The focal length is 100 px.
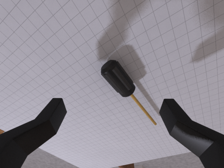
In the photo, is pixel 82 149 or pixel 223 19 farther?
pixel 82 149

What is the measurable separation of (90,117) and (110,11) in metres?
0.157

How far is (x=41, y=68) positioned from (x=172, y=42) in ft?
0.515

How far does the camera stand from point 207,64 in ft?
0.404

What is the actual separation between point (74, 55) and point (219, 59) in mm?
167

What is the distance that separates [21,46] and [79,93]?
0.085m

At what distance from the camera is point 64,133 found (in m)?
0.215

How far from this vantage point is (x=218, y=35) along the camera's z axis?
105 millimetres

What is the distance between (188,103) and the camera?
0.159 metres

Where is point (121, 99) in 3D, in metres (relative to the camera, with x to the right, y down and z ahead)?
(0.014, 0.024, 0.158)

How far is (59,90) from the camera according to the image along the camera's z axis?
0.151m

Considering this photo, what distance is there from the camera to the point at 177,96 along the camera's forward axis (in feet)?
0.497

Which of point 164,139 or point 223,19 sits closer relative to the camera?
point 223,19

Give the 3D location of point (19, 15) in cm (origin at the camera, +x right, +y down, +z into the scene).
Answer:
(-8.9, -6.6, 10.0)

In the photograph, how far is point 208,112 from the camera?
169 mm

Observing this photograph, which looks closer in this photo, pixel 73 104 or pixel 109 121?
pixel 73 104

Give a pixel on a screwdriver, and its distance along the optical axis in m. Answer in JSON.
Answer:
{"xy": [121, 82], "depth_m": 0.114}

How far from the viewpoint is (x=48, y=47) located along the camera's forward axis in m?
0.116
